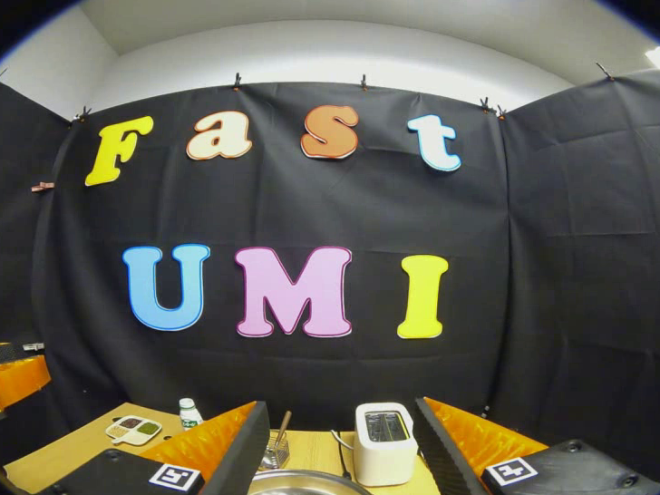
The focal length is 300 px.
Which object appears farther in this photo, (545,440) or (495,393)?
(495,393)

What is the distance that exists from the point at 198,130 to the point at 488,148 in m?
1.13

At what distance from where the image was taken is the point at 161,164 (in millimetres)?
905

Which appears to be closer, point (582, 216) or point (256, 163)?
point (582, 216)

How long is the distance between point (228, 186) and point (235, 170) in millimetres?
68

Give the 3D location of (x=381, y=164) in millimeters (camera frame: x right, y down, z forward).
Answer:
(178, -335, 984)

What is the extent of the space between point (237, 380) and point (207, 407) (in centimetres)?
19.5

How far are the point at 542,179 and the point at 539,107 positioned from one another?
370mm

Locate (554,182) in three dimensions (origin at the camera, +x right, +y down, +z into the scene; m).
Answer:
(0.769, -0.281, 0.772)

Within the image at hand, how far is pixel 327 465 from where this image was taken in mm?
527

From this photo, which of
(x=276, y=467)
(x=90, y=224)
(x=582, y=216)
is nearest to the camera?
(x=276, y=467)

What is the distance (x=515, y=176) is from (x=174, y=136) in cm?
131.9

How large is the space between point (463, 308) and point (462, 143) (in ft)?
2.37

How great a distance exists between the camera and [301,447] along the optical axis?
0.62 metres

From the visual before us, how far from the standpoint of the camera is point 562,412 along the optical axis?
55.3 centimetres

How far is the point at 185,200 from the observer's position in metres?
0.91

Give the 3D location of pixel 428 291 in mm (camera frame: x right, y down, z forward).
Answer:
(326, 161, 916)

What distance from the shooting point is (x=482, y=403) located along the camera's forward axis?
0.86m

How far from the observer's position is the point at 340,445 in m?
0.62

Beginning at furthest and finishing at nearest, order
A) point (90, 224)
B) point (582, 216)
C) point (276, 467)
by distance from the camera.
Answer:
1. point (90, 224)
2. point (582, 216)
3. point (276, 467)

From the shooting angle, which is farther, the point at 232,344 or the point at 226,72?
the point at 226,72

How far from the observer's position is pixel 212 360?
862mm

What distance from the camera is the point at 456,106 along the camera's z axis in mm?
1058
